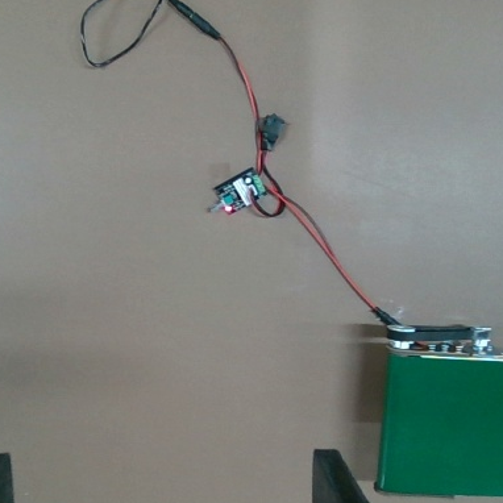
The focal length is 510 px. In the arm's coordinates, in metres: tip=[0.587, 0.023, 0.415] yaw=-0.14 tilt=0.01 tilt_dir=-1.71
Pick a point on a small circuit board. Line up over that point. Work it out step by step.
Small circuit board: at (238, 191)
Where the gripper would land: (189, 288)
Gap right in the image ≈ 0.057 m
Gap up in the image ≈ 0.108 m
Image right, in the arm's axes = (cos(yaw), sin(yaw)) = (cos(-0.14), sin(-0.14)) = (0.990, -0.140)
Image up, in the arm's axes = (-sin(yaw), cos(yaw)) = (0.140, 0.990)
Move = gap right × image right + gap up × image up = 0.057 × (0.990, -0.140) + 0.108 × (0.140, 0.990) = (0.072, 0.099) m
Goal = tip + move = (0.587, 0.023) + (0.072, 0.099) = (0.659, 0.122) m
Length of the move = √(0.072² + 0.099²) = 0.122 m
Lined up already (within 0.02 m)? 0.122 ≥ 0.02, so no
